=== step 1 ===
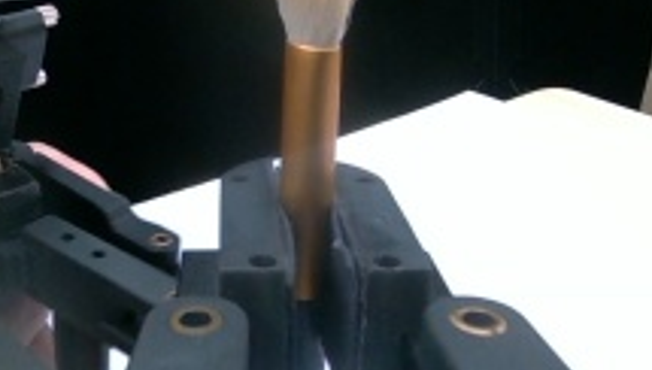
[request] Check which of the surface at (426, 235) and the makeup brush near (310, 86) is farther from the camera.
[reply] The surface at (426, 235).
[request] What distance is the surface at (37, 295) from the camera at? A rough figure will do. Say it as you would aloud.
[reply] One hundred sixty-five millimetres.
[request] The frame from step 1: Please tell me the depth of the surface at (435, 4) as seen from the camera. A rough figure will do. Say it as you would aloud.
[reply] One thousand five hundred seventy-one millimetres.
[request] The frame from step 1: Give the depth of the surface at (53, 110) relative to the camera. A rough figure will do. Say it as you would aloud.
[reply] One thousand one hundred forty-three millimetres.
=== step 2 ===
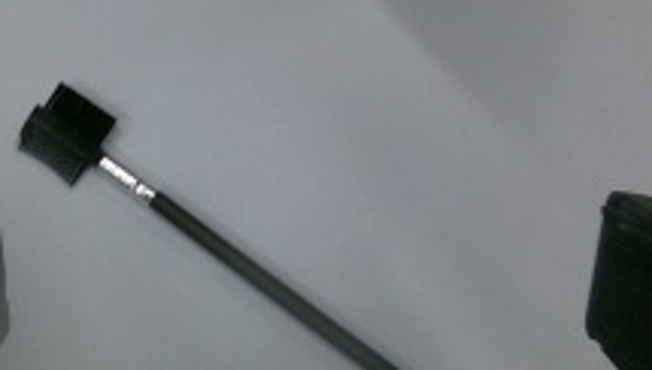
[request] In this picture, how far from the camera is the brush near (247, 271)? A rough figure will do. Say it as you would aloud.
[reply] One hundred eighty-seven millimetres.
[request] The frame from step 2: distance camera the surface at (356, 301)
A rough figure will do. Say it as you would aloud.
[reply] One hundred eighty-seven millimetres.
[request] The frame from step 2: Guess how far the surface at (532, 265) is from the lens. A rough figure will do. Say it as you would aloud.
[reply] One hundred ninety millimetres.
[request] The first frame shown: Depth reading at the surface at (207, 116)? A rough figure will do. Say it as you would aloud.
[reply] One thousand three hundred twenty-six millimetres.
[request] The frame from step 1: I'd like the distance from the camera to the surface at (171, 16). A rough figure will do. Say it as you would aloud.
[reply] One thousand two hundred three millimetres.
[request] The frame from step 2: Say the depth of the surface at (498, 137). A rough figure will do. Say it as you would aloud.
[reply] One hundred ninety-eight millimetres.
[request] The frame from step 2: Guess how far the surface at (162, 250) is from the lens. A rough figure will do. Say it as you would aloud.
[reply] One hundred ninety millimetres.
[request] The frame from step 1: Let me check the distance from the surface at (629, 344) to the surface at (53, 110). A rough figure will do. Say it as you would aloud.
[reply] One thousand forty-seven millimetres.
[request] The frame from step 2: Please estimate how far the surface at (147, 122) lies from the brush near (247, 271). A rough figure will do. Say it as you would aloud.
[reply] Fifty-five millimetres.
